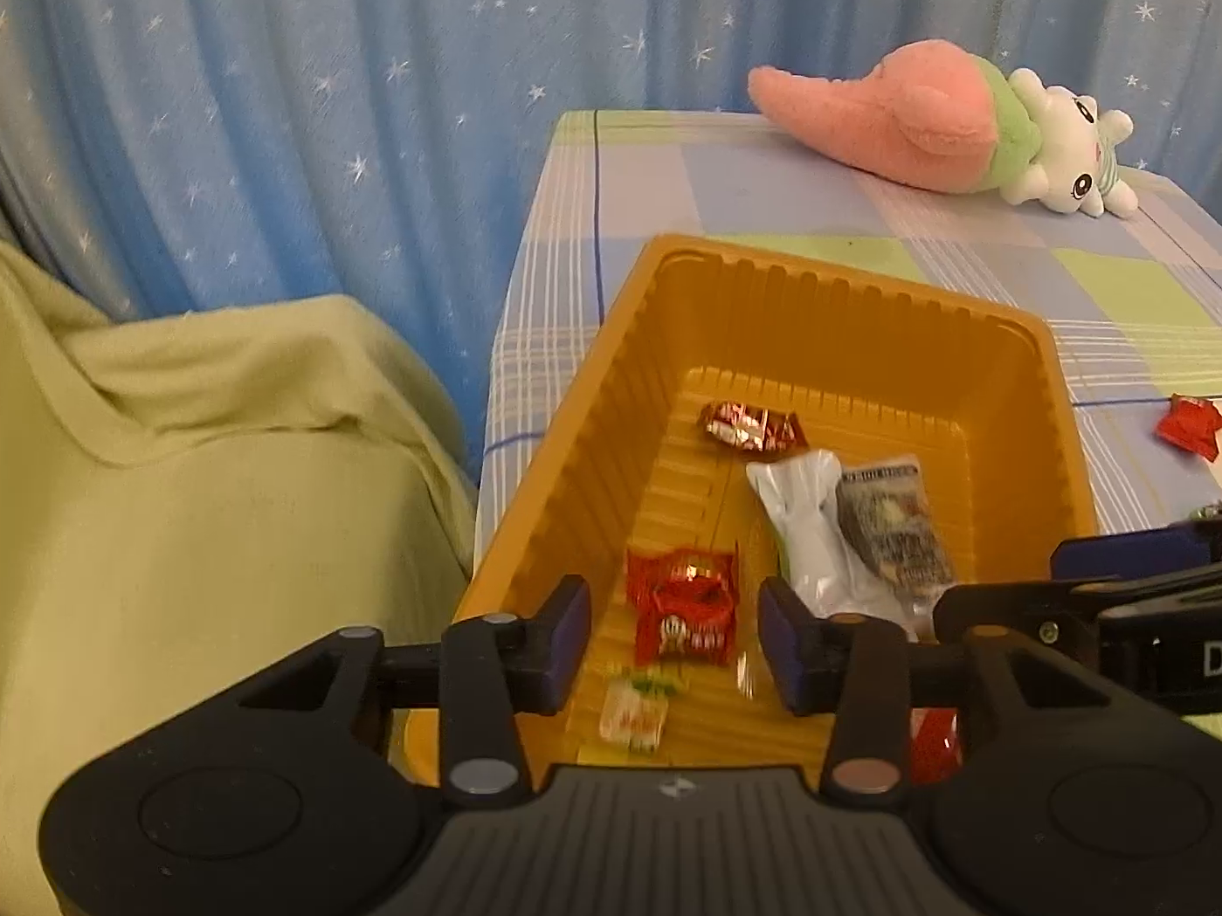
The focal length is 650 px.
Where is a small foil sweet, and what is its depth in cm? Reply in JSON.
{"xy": [748, 428], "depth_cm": 30.2}
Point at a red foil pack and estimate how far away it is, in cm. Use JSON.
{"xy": [680, 594], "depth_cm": 24.4}
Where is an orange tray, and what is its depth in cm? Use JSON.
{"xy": [884, 365], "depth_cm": 32.8}
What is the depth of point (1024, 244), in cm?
47.4
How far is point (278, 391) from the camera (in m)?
0.70
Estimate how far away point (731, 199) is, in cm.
48.3
